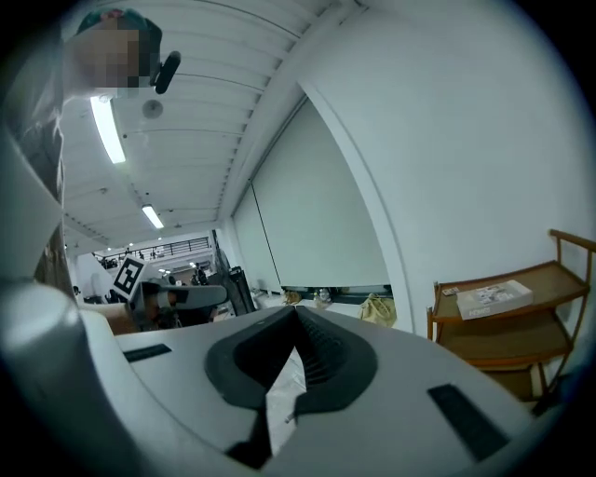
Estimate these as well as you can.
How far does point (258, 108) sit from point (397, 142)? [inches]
70.4
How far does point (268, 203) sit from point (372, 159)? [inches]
66.9
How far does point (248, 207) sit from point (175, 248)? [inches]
191.5
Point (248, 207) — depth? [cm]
289.1
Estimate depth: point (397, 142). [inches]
23.4
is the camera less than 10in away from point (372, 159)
Nope.
